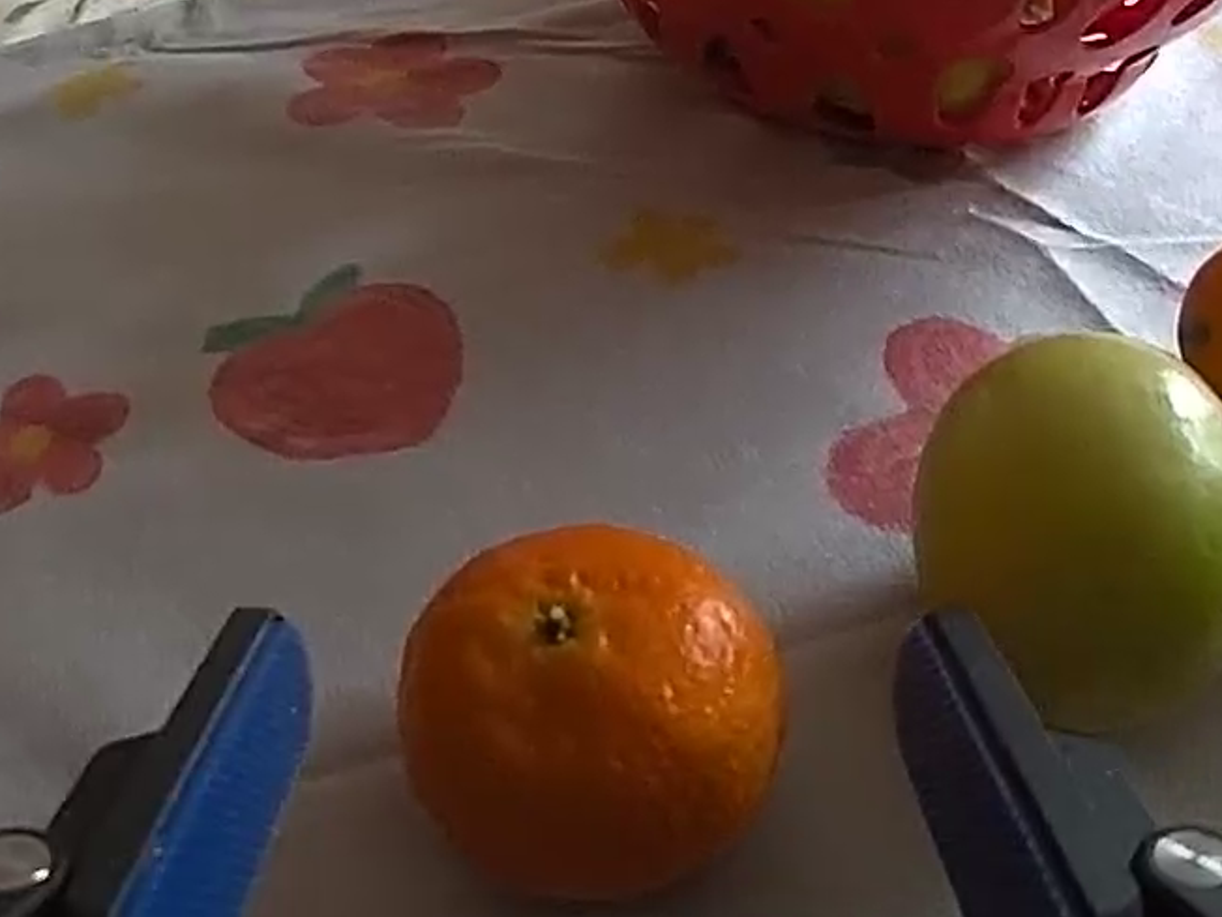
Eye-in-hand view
For the small orange seen at x=595, y=702 to get to the green fruit seen at x=1084, y=499, it must be dragged across the image to the right.
The green fruit seen at x=1084, y=499 is the target; the vertical direction the small orange seen at x=595, y=702 needs to travel in the image is up.
